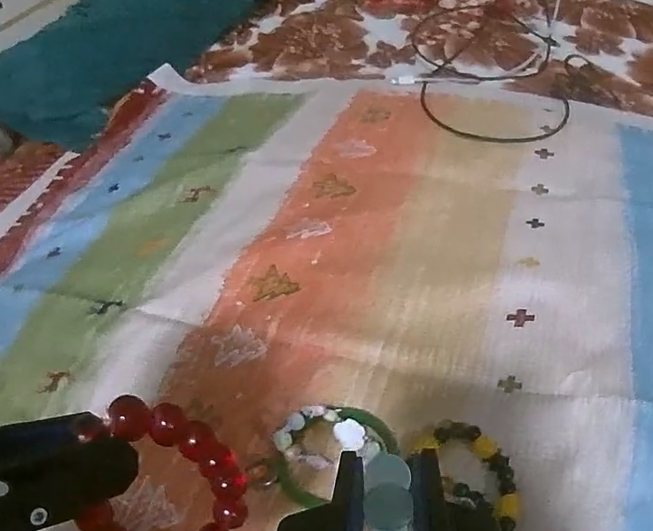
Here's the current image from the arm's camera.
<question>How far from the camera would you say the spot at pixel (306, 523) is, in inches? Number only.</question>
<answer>3.6</answer>
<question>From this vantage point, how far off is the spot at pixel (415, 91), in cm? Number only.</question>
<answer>65.5</answer>
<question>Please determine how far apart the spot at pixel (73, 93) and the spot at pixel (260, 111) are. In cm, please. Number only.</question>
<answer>31.7</answer>
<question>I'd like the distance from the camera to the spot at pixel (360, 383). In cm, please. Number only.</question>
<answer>35.3</answer>
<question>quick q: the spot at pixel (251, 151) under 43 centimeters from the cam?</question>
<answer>No</answer>
